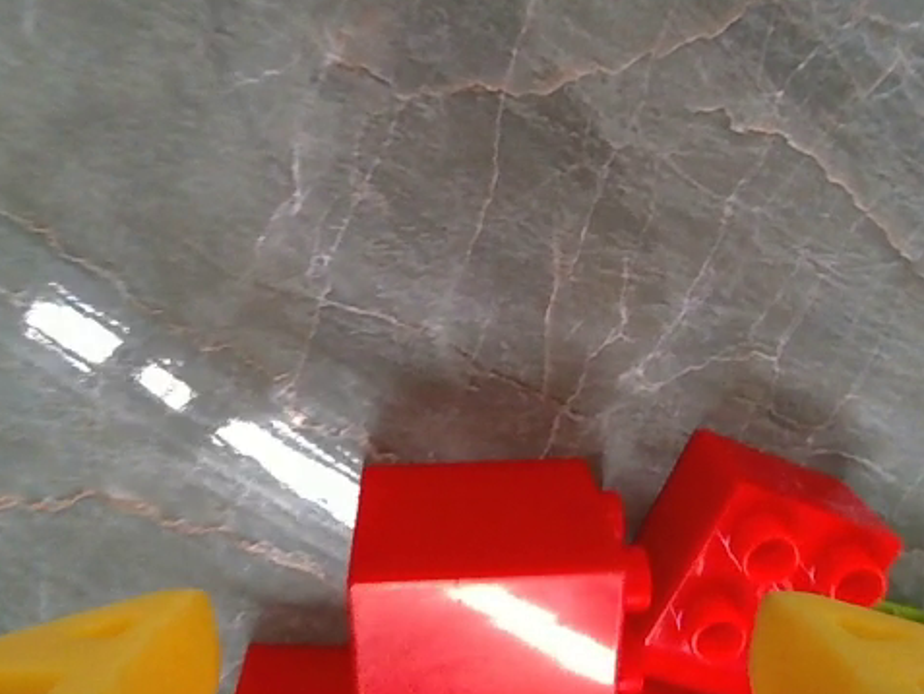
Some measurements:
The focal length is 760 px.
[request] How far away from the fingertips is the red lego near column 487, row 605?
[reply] 11 millimetres.
